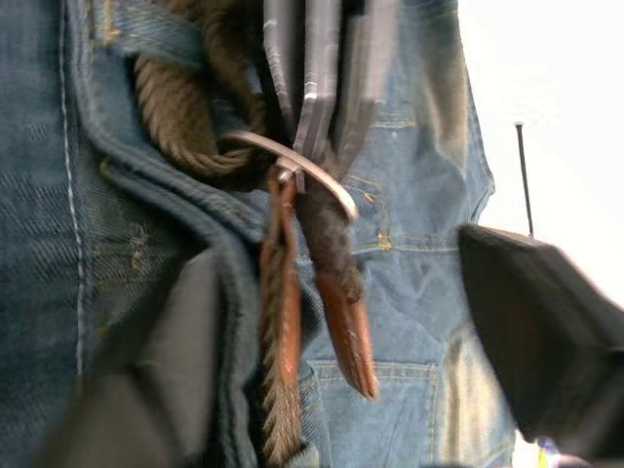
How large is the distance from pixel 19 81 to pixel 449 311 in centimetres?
27.9

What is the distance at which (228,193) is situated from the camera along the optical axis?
0.102 meters

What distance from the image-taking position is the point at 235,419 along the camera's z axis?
8.5 cm

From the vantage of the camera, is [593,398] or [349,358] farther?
[349,358]

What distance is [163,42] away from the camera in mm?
108

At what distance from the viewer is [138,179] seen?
0.099 metres

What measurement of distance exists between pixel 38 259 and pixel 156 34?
0.068 meters

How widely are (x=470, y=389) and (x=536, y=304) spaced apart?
31.5 cm

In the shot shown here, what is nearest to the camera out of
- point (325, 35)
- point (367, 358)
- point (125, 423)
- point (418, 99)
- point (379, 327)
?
point (125, 423)

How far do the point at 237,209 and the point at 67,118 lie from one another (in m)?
0.050

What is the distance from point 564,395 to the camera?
6.2 centimetres

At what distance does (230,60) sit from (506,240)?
0.285 feet

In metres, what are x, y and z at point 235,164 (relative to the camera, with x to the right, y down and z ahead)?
(-0.020, -0.017, 0.098)

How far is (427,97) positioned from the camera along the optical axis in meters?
0.319

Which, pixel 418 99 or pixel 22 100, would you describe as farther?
pixel 418 99

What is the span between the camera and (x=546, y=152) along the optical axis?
65.0cm

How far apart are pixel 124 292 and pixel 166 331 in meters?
0.044

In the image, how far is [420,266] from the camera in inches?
10.44

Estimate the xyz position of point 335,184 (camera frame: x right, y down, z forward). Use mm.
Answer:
(5, -10, 87)

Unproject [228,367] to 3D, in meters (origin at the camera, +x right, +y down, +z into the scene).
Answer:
(-0.019, 0.032, 0.088)

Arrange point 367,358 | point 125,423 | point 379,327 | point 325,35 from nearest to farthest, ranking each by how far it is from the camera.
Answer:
1. point 125,423
2. point 325,35
3. point 367,358
4. point 379,327

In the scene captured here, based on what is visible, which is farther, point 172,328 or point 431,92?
point 431,92

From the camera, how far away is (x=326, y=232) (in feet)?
0.299
